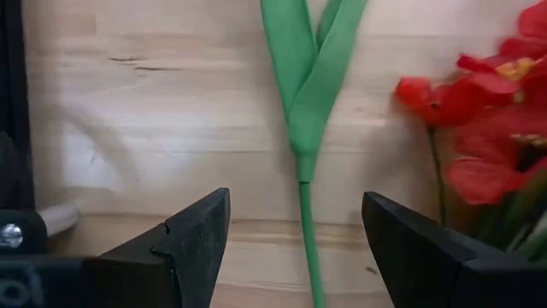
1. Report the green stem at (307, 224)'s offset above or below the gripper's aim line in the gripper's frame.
0.009 meters down
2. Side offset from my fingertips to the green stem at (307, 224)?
0.003 meters right
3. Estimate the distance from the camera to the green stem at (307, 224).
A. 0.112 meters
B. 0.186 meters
A. 0.112 meters
